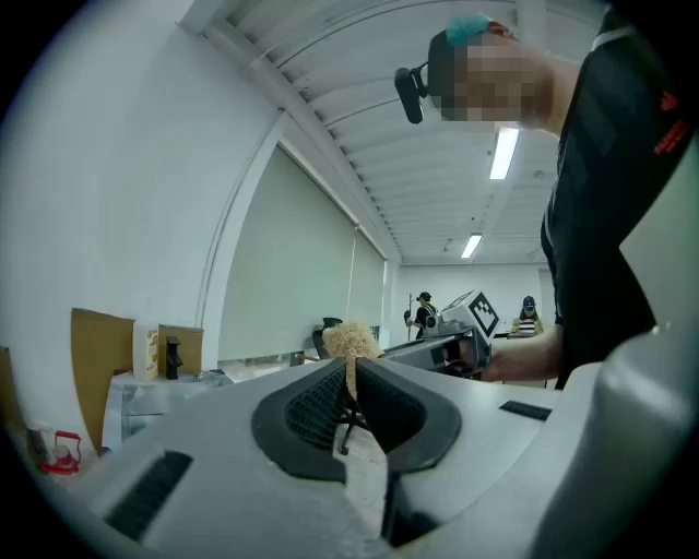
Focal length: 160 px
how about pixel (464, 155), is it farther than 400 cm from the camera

No

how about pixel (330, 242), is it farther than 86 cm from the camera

Yes

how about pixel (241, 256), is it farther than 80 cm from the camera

Yes

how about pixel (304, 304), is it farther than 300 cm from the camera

No

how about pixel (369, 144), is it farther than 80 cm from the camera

Yes

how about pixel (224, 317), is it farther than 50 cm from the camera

Yes

